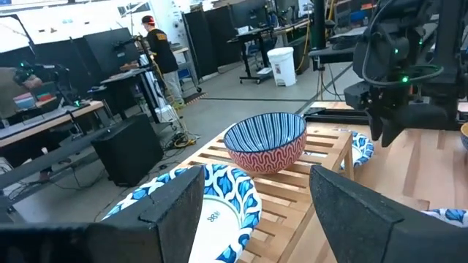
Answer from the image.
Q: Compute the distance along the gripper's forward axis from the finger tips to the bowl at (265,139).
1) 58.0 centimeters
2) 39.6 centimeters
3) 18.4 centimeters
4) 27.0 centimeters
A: 4
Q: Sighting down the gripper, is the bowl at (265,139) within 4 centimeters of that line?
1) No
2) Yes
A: 1
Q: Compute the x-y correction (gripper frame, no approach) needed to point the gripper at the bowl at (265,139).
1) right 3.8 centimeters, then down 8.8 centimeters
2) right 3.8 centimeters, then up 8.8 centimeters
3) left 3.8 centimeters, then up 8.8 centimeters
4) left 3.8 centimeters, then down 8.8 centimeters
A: 1
